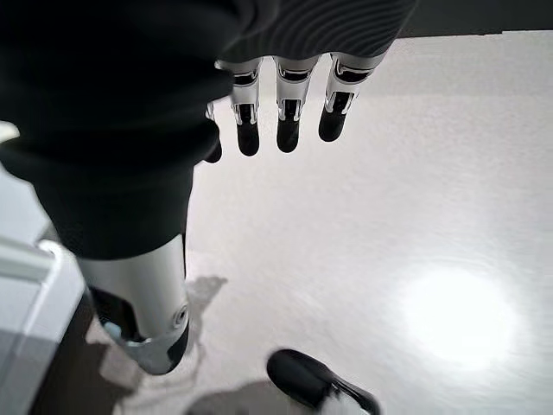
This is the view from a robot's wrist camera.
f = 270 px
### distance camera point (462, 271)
approx. 498 mm

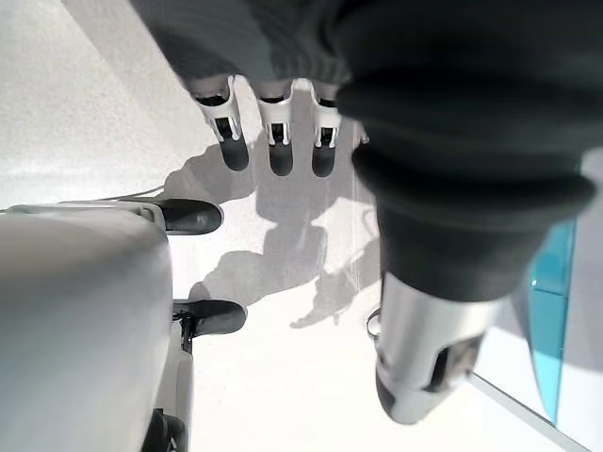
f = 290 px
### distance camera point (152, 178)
approx. 552 mm

